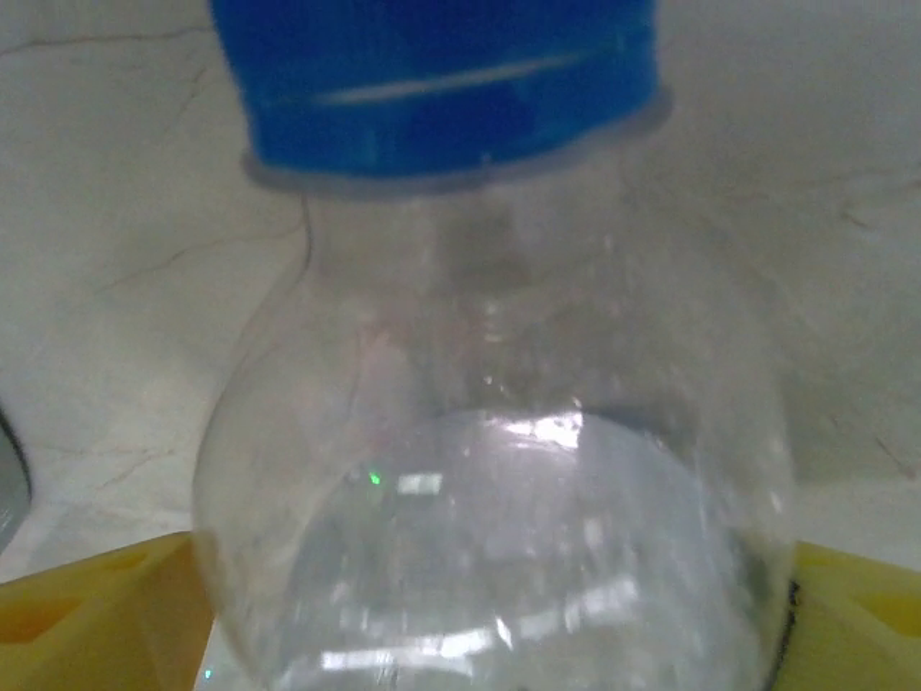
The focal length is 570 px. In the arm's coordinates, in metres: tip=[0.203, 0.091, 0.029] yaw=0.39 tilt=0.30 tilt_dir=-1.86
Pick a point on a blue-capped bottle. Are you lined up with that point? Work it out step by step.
Blue-capped bottle: at (494, 461)
Spot straight below the gripper: (482, 463)
Gap right in the picture: about 0.004 m
Gap up in the picture: about 0.022 m
Picture right, in the arm's axes = (cos(yaw), sin(yaw)) = (cos(0.39), sin(0.39)) = (0.925, 0.380)
Picture up, in the arm's axes = (-sin(yaw), cos(yaw)) = (-0.380, 0.925)
Move = gap right * picture right + gap up * picture up = 0.004 * (0.925, 0.380) + 0.022 * (-0.380, 0.925) = (-0.005, 0.022) m
Goal = tip + move = (0.203, 0.091) + (-0.005, 0.022) = (0.198, 0.113) m
Length of the move = sqrt((-0.005)^2 + 0.022^2) = 0.023 m
Lined up (within 0.02 m)? 0.023 >= 0.02, so no
